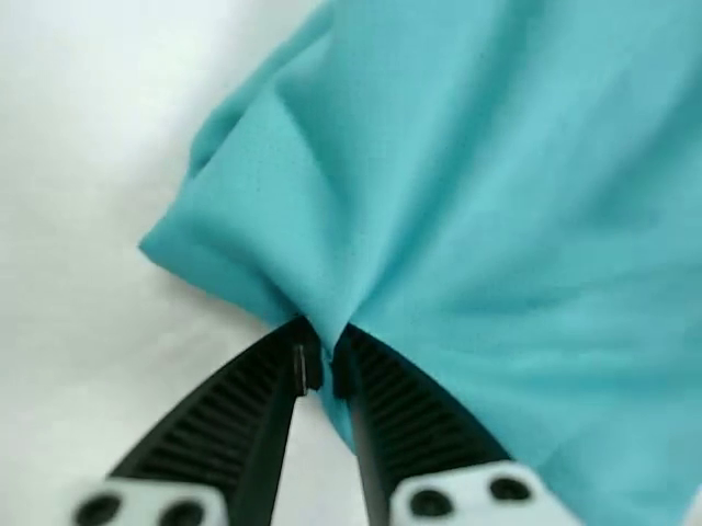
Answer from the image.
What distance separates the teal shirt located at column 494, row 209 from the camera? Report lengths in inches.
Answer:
Around 5.3 inches
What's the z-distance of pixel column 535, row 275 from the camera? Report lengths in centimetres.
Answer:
Around 14.6 centimetres
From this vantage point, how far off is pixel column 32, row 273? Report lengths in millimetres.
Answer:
Around 141 millimetres
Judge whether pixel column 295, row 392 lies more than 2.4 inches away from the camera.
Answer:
Yes
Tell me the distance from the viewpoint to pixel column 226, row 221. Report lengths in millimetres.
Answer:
Around 122 millimetres
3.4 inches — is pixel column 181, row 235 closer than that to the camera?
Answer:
No
